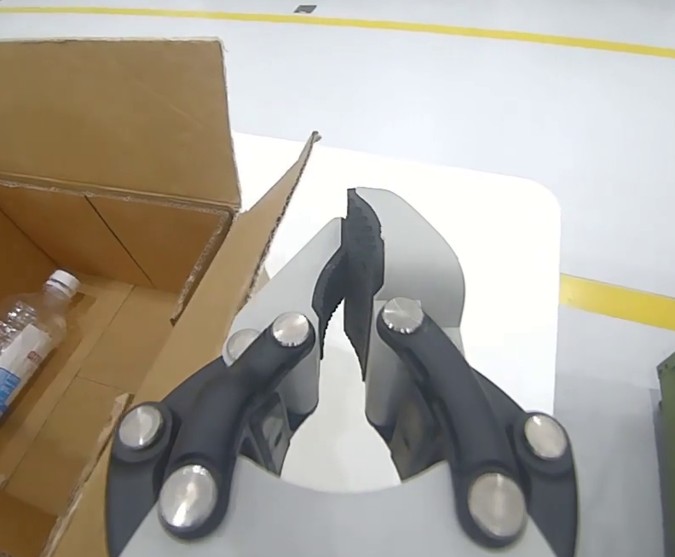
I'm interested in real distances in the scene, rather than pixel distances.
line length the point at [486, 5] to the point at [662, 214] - 164 cm.
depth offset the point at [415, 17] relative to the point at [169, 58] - 184 cm.
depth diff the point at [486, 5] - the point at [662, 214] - 88 cm.
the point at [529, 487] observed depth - 7 cm.
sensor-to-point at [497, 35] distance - 192 cm.
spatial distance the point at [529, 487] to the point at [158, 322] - 45 cm.
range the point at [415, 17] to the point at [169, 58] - 231 cm.
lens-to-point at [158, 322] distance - 46 cm.
